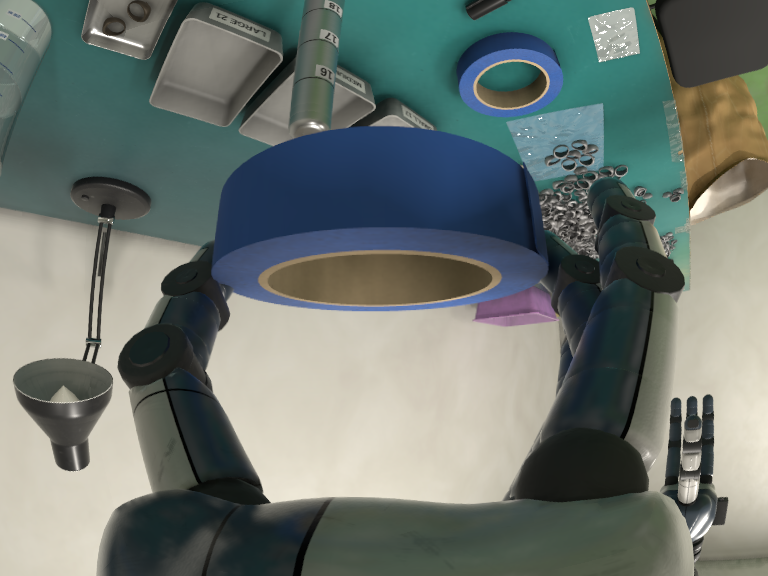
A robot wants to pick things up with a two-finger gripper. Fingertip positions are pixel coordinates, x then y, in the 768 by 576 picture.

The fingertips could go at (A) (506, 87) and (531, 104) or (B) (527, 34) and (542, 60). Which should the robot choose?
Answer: A

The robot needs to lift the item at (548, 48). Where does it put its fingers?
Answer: [[449, 85], [486, 77]]

